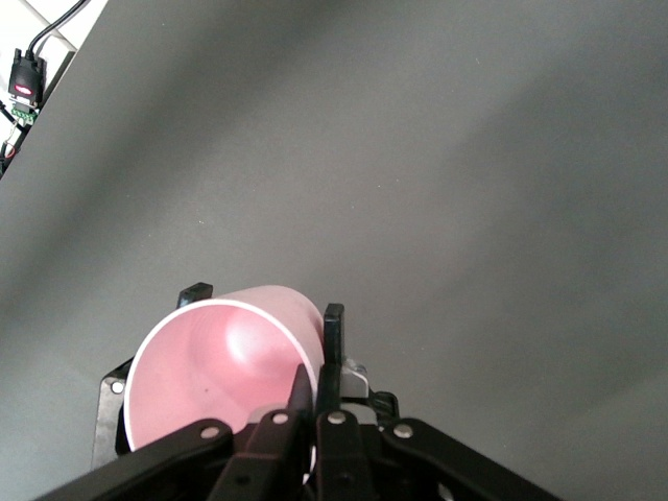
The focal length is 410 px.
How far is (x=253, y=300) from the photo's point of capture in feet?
0.54

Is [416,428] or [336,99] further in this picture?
[336,99]

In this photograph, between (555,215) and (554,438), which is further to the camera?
(554,438)

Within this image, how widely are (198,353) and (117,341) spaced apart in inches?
21.14

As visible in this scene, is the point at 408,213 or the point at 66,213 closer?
the point at 408,213

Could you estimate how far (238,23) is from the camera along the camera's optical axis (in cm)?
45.0

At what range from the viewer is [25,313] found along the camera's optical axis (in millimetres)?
651

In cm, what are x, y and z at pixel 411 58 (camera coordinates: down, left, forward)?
(-21.1, -8.1, 43.8)

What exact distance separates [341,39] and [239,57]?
0.394ft

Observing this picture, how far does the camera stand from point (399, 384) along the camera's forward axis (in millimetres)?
593

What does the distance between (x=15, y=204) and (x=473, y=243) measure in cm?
64.1

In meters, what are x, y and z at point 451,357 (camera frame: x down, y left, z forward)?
(0.148, -0.160, 0.565)

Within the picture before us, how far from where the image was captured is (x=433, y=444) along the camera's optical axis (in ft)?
0.34

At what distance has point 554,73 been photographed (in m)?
0.42

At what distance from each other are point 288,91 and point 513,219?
30.7 centimetres

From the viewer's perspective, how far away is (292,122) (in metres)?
0.48

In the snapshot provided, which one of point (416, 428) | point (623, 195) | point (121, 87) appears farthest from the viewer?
point (121, 87)

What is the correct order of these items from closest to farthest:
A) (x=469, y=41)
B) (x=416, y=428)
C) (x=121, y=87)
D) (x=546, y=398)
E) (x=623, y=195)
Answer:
(x=416, y=428), (x=469, y=41), (x=623, y=195), (x=121, y=87), (x=546, y=398)

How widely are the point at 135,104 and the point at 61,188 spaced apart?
17.3cm

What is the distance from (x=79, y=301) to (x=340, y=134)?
19.00 inches

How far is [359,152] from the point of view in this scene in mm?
482

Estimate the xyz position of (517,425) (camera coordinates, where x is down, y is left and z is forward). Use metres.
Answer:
(0.255, -0.265, 0.590)

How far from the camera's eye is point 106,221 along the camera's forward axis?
1.856 feet
